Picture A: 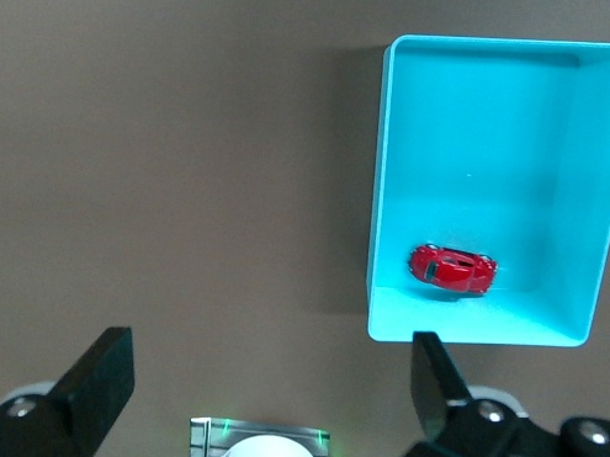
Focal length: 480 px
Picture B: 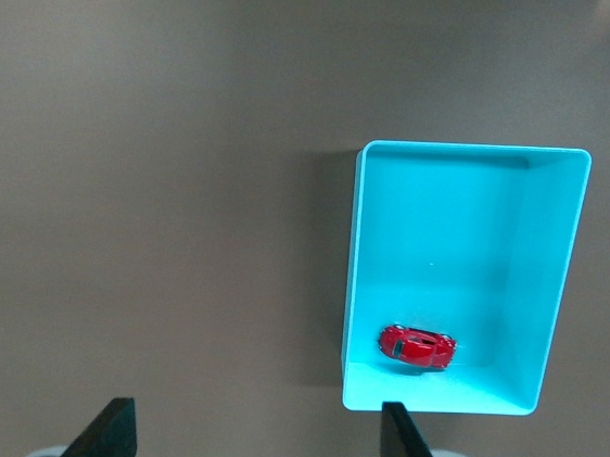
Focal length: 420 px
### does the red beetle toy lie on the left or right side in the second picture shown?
right

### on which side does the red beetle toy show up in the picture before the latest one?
right

